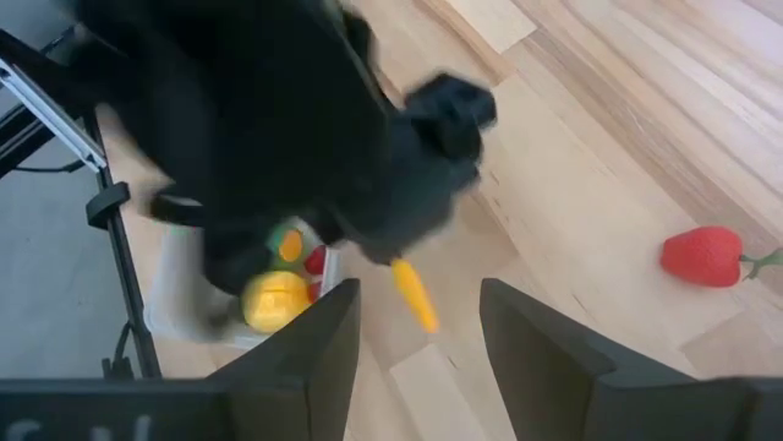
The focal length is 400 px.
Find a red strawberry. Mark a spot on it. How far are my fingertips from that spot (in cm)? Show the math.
Where the fingertips would meet: at (427, 291), depth ~ 10.9 cm
Red strawberry: at (704, 255), depth ~ 24.3 cm
Ahead = object depth - fingertip depth = 24.3 - 10.9 = 13.4 cm
Right of the fingertips ~ 18.5 cm
Down from the fingertips ~ 0.1 cm
Distance = sqrt(ahead**2 + right**2 + down**2) = sqrt(13.4**2 + 18.5**2 + 0.1**2) = 22.8 cm
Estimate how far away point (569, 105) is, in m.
0.33
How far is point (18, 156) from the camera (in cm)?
54.0
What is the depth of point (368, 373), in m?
0.31
